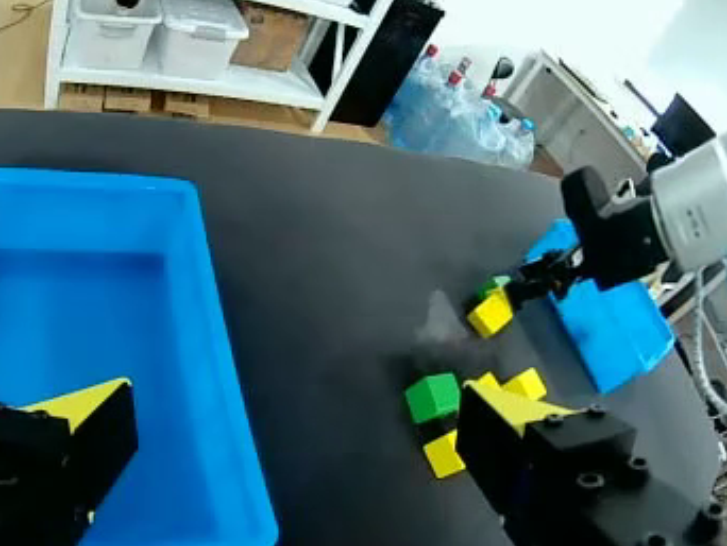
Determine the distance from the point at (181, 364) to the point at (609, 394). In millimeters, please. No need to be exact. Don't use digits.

five hundred nine millimetres

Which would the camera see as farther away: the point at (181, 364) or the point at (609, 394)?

the point at (609, 394)

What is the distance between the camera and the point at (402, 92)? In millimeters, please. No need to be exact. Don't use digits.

one thousand nine hundred sixty-five millimetres

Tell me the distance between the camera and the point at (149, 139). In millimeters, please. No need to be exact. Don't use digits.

three hundred seventy-four millimetres

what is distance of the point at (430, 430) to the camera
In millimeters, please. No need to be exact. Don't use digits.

three hundred forty-seven millimetres

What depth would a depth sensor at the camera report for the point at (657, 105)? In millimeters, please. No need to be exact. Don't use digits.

two thousand six hundred eighty-eight millimetres

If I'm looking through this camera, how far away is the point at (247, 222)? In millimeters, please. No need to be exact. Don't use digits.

three hundred seventy-eight millimetres

